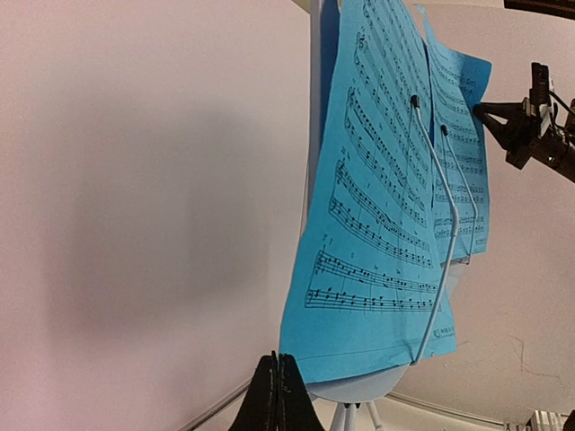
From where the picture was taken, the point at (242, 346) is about 666mm away.
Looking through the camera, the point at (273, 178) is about 656mm away.
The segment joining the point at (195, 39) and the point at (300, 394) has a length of 485mm.
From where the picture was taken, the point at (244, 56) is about 511mm away.
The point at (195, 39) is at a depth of 413mm.
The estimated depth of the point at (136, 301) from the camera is 410mm.
